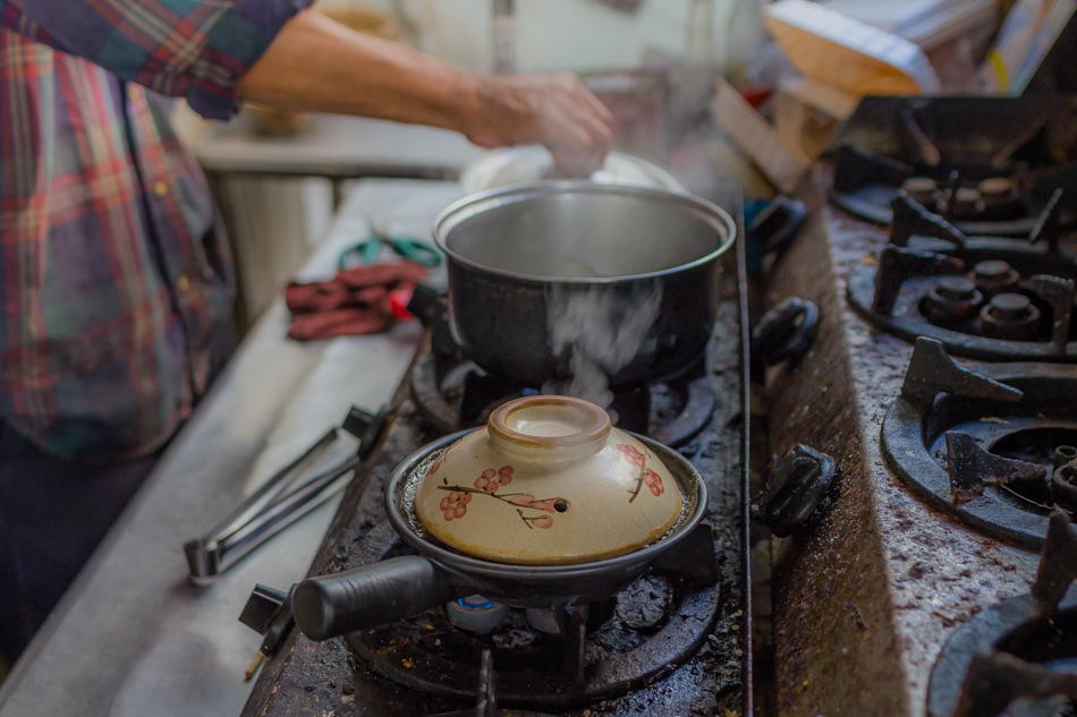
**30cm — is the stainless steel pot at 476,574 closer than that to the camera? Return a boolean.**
False

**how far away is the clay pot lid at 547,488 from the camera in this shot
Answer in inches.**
Approx. 28in.

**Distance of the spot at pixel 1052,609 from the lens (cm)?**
Approx. 66cm.

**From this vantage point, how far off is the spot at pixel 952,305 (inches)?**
Approx. 40in.

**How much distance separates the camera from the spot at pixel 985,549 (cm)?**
Approx. 72cm.

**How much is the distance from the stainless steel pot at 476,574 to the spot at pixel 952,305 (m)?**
Approx. 0.54m.

